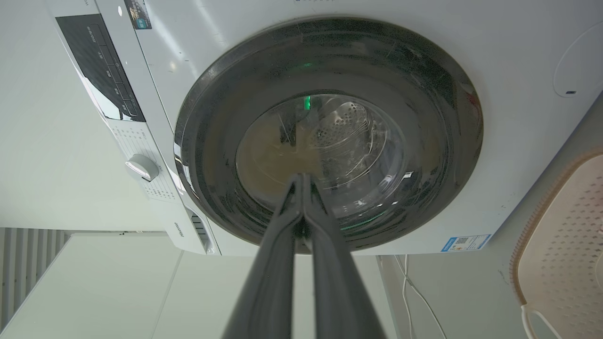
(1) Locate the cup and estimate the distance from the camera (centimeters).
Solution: no cup in this image
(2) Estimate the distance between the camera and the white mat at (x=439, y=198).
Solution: no white mat in view
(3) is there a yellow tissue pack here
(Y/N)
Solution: N
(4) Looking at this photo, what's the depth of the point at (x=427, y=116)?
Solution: about 32.6 cm
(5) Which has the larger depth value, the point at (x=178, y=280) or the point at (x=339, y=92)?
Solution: the point at (x=178, y=280)
